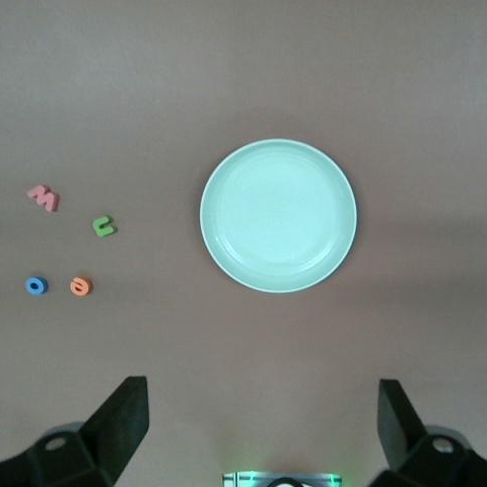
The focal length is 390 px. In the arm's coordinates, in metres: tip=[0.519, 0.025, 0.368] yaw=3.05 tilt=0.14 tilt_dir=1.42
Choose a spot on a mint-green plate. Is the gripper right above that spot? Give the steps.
Mint-green plate: at (277, 207)
Where the gripper would land: (283, 219)
Gap right in the image: about -0.008 m
Gap up in the image: about 0.017 m
Image right, in the arm's axes = (cos(yaw), sin(yaw)) = (cos(3.05), sin(3.05)) = (-0.996, 0.091)
Image up, in the arm's axes = (-sin(yaw), cos(yaw)) = (-0.091, -0.996)
Move = gap right * image right + gap up * image up = -0.008 * (-0.996, 0.091) + 0.017 * (-0.091, -0.996) = (0.006, -0.018) m
New position = tip + move = (0.519, 0.025) + (0.006, -0.018) = (0.525, 0.007) m
Distance to move = sqrt(0.006^2 + (-0.018)^2) = 0.019 m
Lined up (within 0.02 m)? 0.019 < 0.02, so yes
